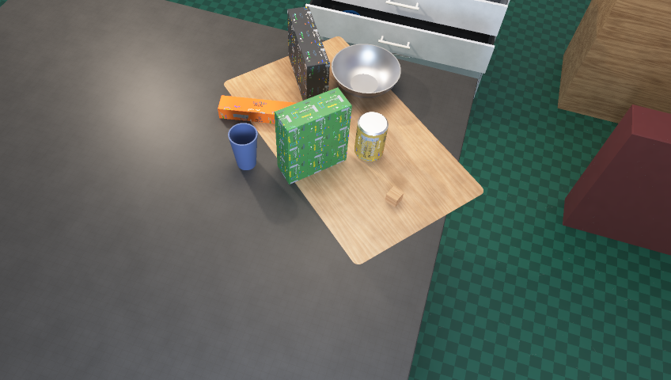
Seen from the camera, the bowl near (365,70) lies at a depth of 1.6 m.
The range from the camera to the spot at (368,144) is 1.3 m.
Going straight from the cube near (394,196) to the box near (249,108) covers 0.4 m.
The scene depth at the cube near (394,196) is 1.3 m.
Taking depth into account, the spot at (309,29) and the bowl near (365,70) are 0.2 m apart.
In camera coordinates, the box near (249,108) has a depth of 1.4 m.
Depth comparison of the spot at (300,175) and the spot at (356,82): the farther is the spot at (356,82).
The photo places the spot at (309,29) at a depth of 1.4 m.
